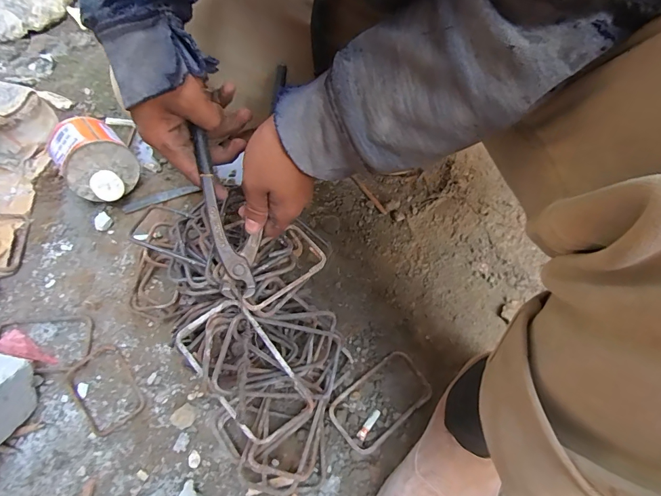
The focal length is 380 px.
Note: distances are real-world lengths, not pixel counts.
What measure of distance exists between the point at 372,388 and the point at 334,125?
0.331 m

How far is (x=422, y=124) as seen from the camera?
0.732ft

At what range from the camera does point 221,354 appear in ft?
1.159

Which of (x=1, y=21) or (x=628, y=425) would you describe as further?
(x=1, y=21)

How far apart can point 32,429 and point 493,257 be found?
2.043 feet

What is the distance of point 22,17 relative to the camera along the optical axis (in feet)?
2.756

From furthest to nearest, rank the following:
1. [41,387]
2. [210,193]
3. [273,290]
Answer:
[41,387]
[273,290]
[210,193]

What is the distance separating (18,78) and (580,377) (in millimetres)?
1009

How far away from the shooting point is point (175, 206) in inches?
23.81

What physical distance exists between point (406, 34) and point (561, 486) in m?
0.250

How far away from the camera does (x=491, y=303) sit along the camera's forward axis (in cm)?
52.1

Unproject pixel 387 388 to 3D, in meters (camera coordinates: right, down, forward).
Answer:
(0.073, 0.174, 0.468)

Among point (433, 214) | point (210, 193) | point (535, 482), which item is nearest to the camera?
point (535, 482)

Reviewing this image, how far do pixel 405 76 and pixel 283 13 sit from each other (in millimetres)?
200

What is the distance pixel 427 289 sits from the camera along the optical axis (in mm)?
538

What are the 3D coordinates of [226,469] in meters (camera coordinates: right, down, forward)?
(-0.117, 0.253, 0.440)

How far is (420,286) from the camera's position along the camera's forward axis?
0.541 meters

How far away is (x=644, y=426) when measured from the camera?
14.2cm

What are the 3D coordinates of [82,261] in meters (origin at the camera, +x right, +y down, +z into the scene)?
(-0.351, 0.020, 0.558)

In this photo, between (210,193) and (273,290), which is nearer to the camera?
(210,193)

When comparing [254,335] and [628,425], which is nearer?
[628,425]

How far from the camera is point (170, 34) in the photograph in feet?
0.959

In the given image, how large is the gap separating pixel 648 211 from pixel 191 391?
0.497 meters
